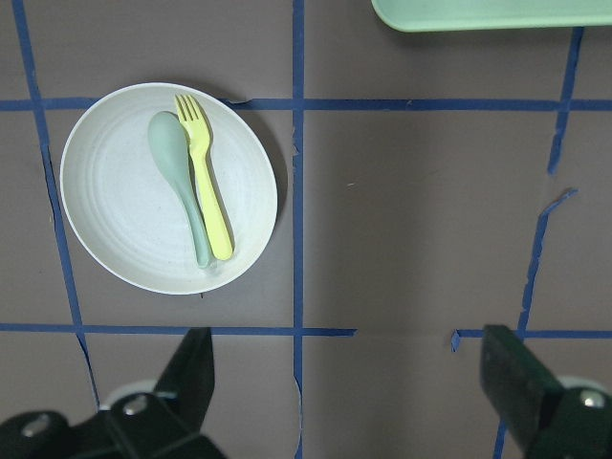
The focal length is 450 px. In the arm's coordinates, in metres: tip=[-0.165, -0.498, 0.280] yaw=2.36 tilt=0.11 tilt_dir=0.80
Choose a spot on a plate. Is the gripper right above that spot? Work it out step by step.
Plate: at (126, 215)
Going straight down, the gripper lands at: (331, 176)
Error right in the picture ~ -0.202 m
Error up in the picture ~ -0.035 m
Picture right, in the arm's axes = (cos(yaw), sin(yaw)) = (cos(2.36), sin(2.36)) = (-0.710, 0.704)
Picture up, in the arm's axes = (-sin(yaw), cos(yaw)) = (-0.704, -0.710)
Move = error right * picture right + error up * picture up = -0.202 * (-0.710, 0.704) + (-0.035) * (-0.704, -0.710) = (0.168, -0.117) m
New position = tip + move = (-0.165, -0.498) + (0.168, -0.117) = (0.003, -0.615) m
Distance to move = sqrt(0.168**2 + (-0.117)**2) = 0.205 m
Lined up (within 0.02 m)? 0.205 >= 0.02, so no
